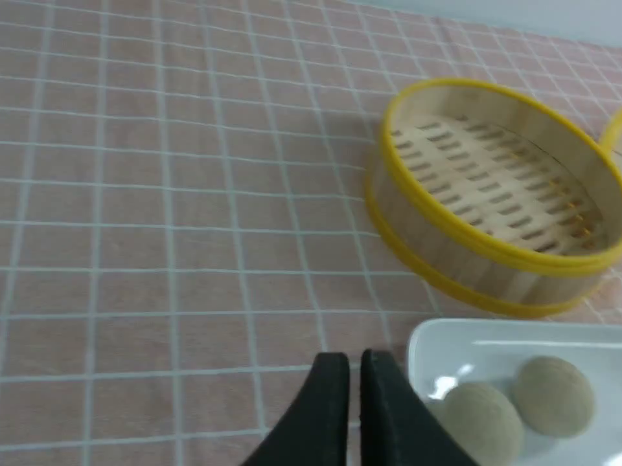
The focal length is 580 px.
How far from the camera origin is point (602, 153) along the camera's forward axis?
1.703 feet

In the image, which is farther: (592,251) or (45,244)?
(592,251)

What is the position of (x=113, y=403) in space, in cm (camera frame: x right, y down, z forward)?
(-11.2, 9.7, 33.7)

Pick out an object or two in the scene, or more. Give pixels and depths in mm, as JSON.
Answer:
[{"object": "pale bun", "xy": [484, 421], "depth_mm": 338}]

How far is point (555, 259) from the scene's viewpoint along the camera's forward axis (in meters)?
0.41

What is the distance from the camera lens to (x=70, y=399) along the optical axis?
0.33 m

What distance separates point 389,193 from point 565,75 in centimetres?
44.5

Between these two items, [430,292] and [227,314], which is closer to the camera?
[227,314]

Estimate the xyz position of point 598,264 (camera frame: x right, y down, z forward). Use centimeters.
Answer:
(21.2, 2.3, 42.5)

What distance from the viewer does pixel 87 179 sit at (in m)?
0.45

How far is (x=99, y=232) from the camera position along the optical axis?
0.42 meters

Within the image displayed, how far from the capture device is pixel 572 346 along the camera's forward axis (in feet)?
1.42

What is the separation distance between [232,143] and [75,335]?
8.64 inches

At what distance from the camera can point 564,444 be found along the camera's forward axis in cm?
37.9

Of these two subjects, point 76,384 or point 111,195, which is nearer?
point 76,384

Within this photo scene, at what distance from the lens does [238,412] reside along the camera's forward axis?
0.35 m

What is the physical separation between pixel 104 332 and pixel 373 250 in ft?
0.69

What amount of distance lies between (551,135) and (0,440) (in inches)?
19.73
